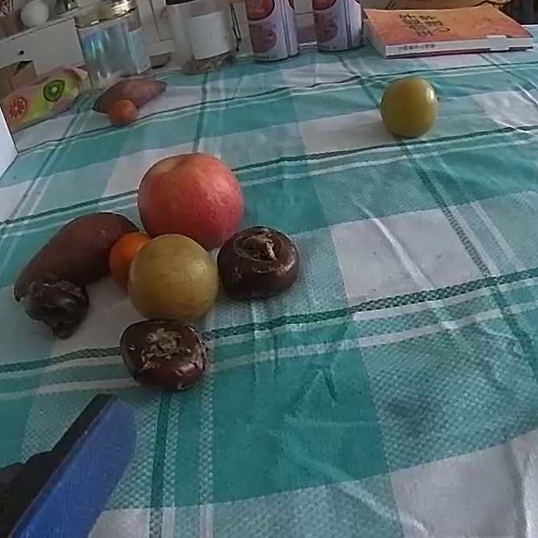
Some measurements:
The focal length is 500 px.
Excluding the object nearer the left edge of the view, which one remains, the red apple at 192,196 or the green fruit at 409,106?
The green fruit
If you spun the picture half a turn, which of the red apple at 192,196 or the small orange at 123,111 would sit higher in the frame?
The red apple
Suppose the yellow pear at 173,276 and the sweet potato at 77,250 swapped positions. From the camera's view, which side of the yellow pear at 173,276 would the sweet potato at 77,250 sit on, left or right?
Right
To put a marker next to the book at 447,29 on the side nearest the small orange at 123,111, should it go on the left or right of the book at 447,29 in the photo?
Left
Which edge of the image, right or left, should be trimmed inward to remove the green fruit at 409,106 while keeping the sweet potato at 77,250?
Right
Does a leftward nudge carry the yellow pear at 173,276 toward the centre or away from the centre of the image?
Away from the centre
